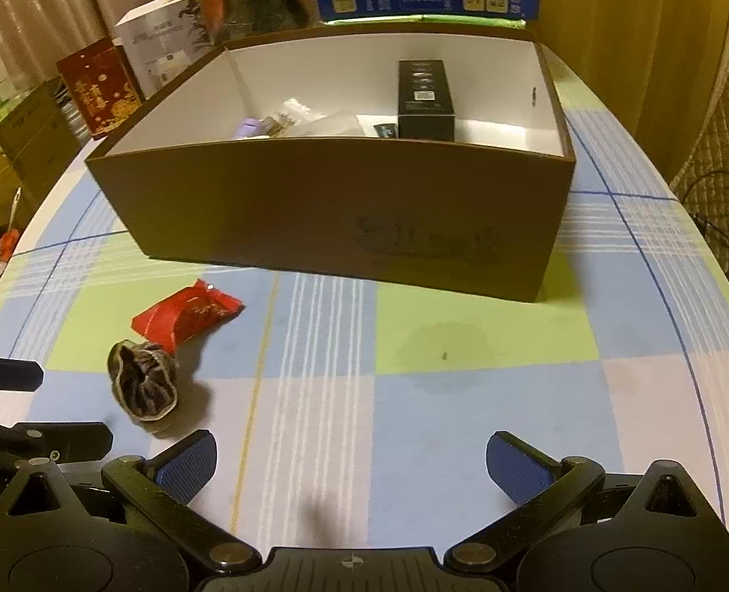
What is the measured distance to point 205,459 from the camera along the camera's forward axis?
109 mm

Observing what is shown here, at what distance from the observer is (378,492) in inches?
7.99

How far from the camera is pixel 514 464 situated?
4.19 inches

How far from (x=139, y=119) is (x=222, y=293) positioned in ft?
0.615

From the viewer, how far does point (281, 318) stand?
28.7 cm

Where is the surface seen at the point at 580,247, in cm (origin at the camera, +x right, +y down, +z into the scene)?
(17.0, -4.1, 29.5)

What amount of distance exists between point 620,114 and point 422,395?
0.829m

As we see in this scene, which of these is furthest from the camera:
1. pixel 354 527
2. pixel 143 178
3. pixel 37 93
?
pixel 37 93

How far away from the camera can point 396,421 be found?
22.8cm

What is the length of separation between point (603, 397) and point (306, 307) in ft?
0.683

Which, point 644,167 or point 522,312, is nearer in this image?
point 522,312

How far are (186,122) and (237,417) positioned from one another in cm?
30.6

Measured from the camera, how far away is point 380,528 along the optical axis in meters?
0.190

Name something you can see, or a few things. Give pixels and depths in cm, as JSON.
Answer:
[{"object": "checked tablecloth", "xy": [464, 412], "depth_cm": 22.6}, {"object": "brown box", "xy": [337, 218], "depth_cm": 25.4}, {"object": "dark scrunchie", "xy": [145, 387], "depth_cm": 21.6}, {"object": "red packet", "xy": [187, 315], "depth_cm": 26.3}]

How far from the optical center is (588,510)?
0.073m

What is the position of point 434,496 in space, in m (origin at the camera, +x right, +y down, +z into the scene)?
(0.038, 0.105, 0.198)

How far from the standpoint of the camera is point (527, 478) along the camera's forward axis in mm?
99

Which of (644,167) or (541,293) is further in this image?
(644,167)
